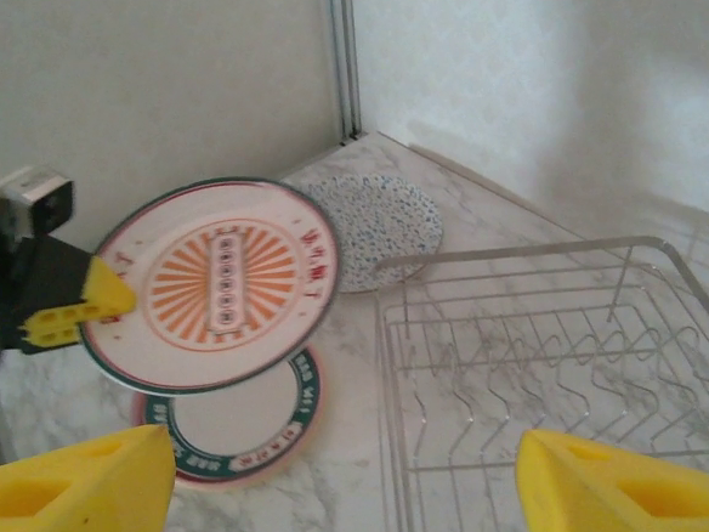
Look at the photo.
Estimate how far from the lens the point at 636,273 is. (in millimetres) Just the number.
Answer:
605
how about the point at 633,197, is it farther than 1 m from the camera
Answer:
Nope.
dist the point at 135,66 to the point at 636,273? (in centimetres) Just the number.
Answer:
71.5
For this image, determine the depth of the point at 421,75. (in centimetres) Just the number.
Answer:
73.8
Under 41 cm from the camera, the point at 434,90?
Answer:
Nope.
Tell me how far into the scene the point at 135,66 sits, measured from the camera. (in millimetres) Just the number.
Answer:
643
